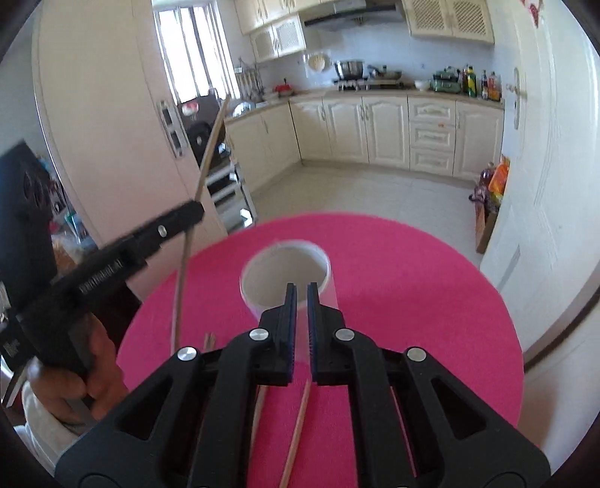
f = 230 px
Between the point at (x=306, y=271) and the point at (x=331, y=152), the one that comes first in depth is the point at (x=306, y=271).
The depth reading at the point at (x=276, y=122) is 2.06 metres.
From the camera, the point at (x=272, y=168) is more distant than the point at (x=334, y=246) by 1.82 metres.
